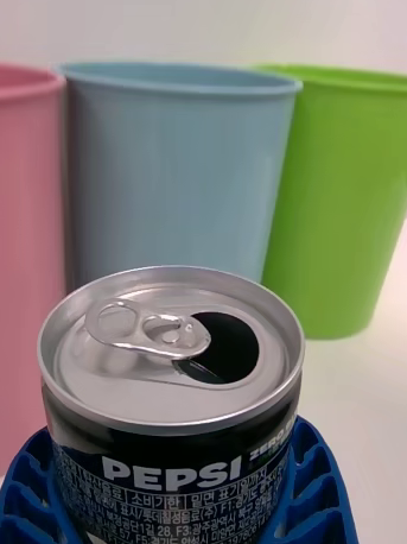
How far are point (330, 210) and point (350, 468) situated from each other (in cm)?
19.0

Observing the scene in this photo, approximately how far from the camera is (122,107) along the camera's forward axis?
0.254 metres

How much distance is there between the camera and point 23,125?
0.680ft

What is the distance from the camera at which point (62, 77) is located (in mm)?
246

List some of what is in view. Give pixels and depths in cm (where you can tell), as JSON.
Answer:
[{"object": "can", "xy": [172, 437]}, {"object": "light blue bin", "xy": [176, 177], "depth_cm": 27.0}]

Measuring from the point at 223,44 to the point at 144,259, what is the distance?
0.241 meters

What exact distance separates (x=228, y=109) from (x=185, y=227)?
73 millimetres

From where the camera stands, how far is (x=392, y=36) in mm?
536

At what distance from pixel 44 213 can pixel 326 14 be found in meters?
0.381

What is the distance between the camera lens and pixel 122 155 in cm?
26.7

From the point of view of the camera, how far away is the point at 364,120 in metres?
0.343

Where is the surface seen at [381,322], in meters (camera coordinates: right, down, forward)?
(0.175, 0.050, 0.467)

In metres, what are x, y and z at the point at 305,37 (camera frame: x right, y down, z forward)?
(0.101, -0.234, 0.468)

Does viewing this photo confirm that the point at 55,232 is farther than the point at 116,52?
No

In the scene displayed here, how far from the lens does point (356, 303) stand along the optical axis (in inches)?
16.88

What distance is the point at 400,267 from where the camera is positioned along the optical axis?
0.574 metres

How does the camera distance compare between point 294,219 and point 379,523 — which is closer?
point 379,523

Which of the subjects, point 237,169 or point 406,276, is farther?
point 406,276
